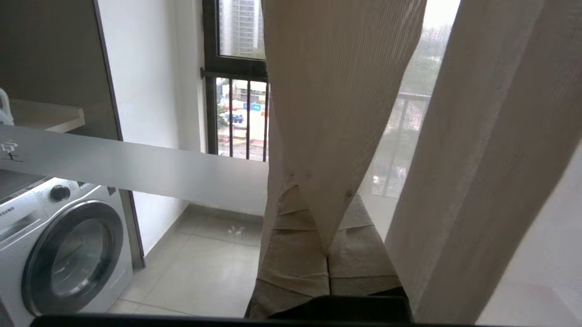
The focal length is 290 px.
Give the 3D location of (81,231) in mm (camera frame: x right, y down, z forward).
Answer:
(-875, 261, 1212)

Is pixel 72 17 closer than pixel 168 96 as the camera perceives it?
Yes

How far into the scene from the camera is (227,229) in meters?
2.113

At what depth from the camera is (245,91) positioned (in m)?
1.931

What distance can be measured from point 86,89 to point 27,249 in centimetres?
70.5

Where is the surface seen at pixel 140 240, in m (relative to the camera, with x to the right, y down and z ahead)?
(-0.864, 0.407, 1.671)

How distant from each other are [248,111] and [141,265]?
1.149 meters

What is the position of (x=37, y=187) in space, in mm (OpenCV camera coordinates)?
(-897, 65, 1028)

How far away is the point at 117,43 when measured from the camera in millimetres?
1303

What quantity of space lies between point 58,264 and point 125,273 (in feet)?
1.571

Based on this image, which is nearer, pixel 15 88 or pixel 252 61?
pixel 15 88

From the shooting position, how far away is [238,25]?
1816 millimetres

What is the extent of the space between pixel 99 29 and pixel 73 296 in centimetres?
111.0

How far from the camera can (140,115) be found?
153.8 centimetres

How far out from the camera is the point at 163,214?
190.6 cm

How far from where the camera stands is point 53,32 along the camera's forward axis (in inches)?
47.73

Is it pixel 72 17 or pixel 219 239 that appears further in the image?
pixel 219 239

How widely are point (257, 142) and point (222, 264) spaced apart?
83.8 cm

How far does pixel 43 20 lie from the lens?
1196mm

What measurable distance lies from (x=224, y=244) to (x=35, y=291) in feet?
3.439

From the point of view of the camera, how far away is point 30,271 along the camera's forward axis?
1.010 m
